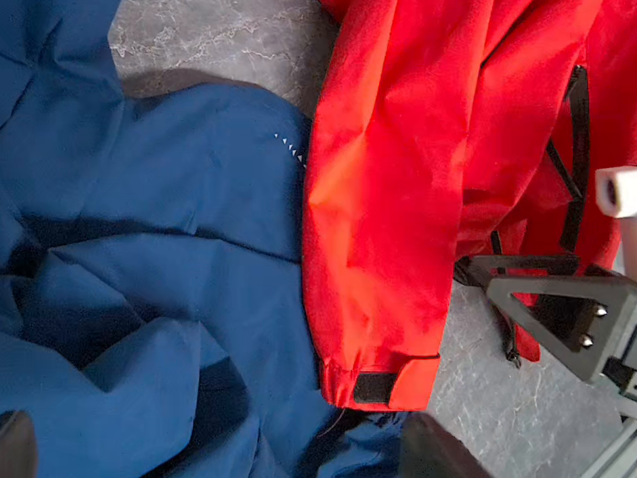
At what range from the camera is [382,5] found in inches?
14.43

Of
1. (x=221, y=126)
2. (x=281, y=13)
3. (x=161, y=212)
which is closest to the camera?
(x=161, y=212)

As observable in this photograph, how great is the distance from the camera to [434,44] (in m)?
0.372

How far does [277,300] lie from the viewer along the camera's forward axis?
0.342 meters

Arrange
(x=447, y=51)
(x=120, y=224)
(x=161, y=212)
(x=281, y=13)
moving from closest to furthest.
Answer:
(x=120, y=224) < (x=161, y=212) < (x=447, y=51) < (x=281, y=13)

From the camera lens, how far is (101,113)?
0.224 metres

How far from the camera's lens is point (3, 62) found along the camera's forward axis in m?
0.179

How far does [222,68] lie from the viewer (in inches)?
13.67

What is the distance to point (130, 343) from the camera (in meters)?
0.174

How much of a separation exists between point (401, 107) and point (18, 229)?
303 millimetres

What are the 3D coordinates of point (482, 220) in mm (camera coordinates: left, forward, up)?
(-134, 435, 18)

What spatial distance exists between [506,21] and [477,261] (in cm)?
18.1

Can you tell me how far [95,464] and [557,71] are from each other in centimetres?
40.8

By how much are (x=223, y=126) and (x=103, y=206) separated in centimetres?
11.6

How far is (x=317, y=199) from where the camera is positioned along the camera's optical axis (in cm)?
36.3

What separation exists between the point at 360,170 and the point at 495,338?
0.947 ft

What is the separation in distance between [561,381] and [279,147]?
1.631 ft

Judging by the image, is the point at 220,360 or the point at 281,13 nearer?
the point at 220,360

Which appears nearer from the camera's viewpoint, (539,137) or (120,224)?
(120,224)

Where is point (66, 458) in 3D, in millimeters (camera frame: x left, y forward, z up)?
(86, 148, -70)

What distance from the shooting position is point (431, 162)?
0.394m

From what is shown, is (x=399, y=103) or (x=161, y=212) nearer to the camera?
(x=161, y=212)

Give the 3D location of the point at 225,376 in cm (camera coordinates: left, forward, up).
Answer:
(5.6, 27.0, -7.4)
